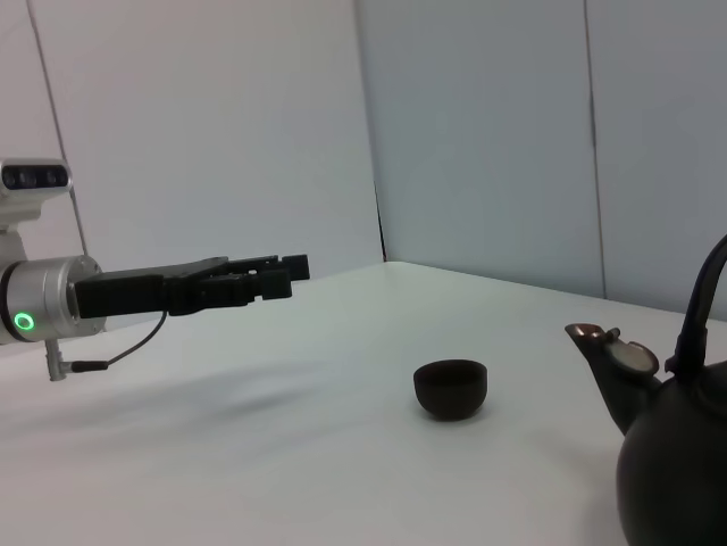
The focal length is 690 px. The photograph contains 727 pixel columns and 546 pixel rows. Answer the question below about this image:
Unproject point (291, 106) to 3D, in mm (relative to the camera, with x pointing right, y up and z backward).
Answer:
(-106, 223, -914)

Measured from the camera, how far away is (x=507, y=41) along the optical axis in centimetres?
73.3

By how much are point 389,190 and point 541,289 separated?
11.89 inches

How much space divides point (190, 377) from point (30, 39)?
41.9cm

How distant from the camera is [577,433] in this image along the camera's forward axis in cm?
43.4

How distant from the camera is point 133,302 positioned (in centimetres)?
48.3

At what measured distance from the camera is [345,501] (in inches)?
15.28

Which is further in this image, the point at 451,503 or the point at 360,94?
the point at 360,94

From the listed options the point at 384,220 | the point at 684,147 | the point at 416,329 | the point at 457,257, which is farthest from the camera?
the point at 384,220

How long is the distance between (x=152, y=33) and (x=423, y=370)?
0.555 meters

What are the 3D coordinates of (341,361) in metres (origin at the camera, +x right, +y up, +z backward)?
(-0.027, -0.078, -0.618)

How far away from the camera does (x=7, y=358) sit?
2.496 ft

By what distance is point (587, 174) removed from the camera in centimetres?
69.3

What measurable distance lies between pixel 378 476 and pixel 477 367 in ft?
0.385

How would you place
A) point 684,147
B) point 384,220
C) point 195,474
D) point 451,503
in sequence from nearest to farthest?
point 451,503 → point 195,474 → point 684,147 → point 384,220

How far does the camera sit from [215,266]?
51.3cm

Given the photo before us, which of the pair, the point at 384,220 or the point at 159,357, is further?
the point at 384,220

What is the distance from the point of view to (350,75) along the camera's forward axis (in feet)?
3.123

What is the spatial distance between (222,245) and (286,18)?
30.3 centimetres

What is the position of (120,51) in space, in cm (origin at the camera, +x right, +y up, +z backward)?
(-28.6, 25.5, -79.5)

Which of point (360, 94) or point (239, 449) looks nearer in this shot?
point (239, 449)

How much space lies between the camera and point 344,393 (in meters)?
0.544

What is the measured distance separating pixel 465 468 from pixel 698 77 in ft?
1.262
